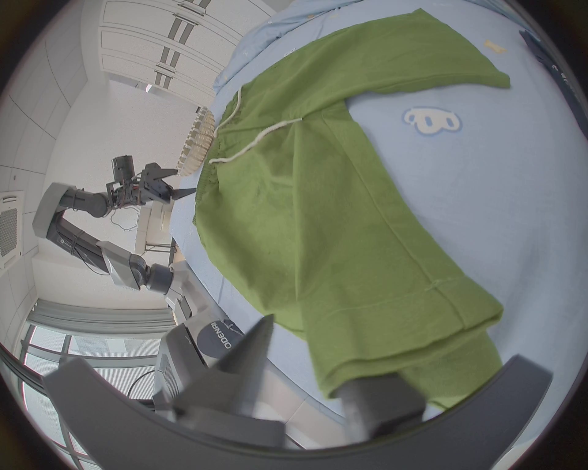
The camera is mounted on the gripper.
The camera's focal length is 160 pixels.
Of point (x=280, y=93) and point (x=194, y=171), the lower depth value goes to point (x=280, y=93).
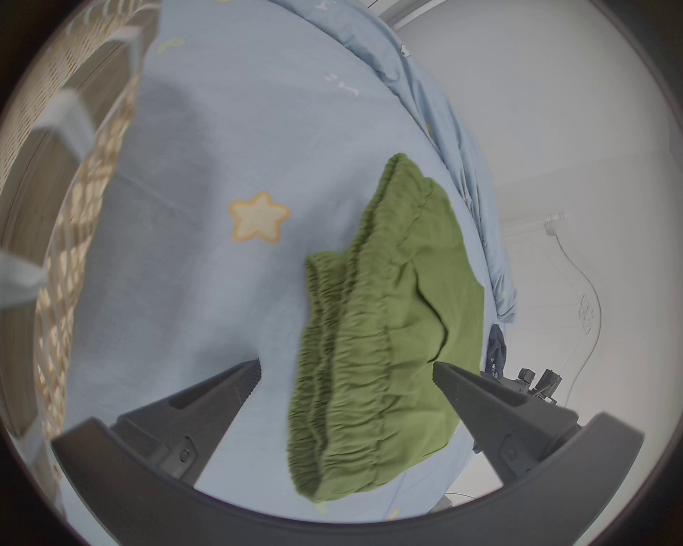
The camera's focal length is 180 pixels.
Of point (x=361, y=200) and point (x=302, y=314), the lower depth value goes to point (x=302, y=314).
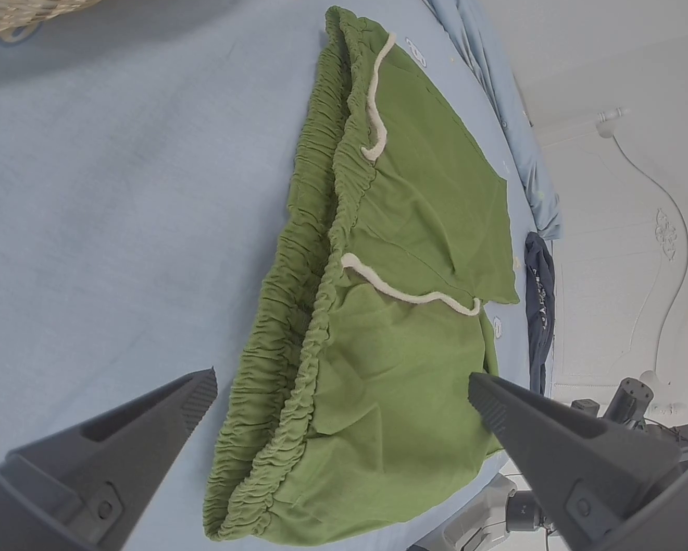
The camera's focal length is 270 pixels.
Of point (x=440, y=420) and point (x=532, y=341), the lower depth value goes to point (x=440, y=420).
